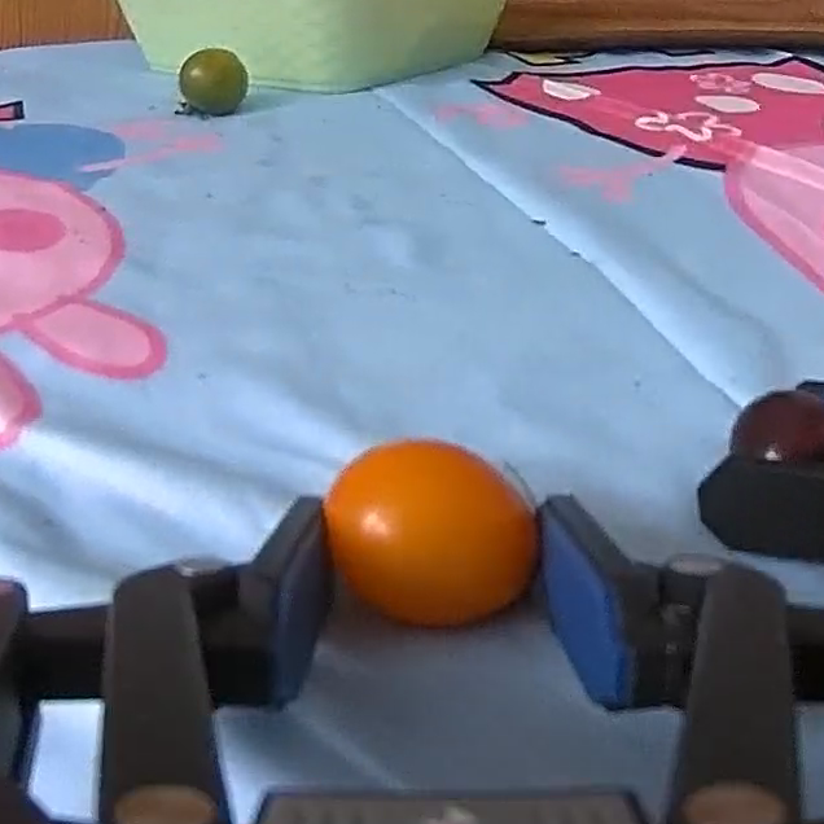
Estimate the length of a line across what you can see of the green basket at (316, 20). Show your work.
Real size: about 18.2 cm
Edge pixels: (127, 21), (500, 13)
Apparent size = sqrt((500 - 127)^2 + (21 - 13)^2) = 373 px
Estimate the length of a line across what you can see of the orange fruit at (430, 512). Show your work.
Real size: about 2.9 cm
Edge pixels: (430, 439), (430, 629)
Apparent size = 629 - 439 = 190 px
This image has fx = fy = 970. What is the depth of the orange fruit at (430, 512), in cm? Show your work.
Depth = focal length * real size / apparent size = 970 * 2.9 / 190 = 14.8 cm
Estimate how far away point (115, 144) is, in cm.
33.8
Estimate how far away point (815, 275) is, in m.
0.272
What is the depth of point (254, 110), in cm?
38.2
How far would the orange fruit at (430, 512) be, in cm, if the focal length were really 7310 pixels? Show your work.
Depth = focal length * real size / apparent size = 7310 * 2.9 / 190 = 111.6 cm
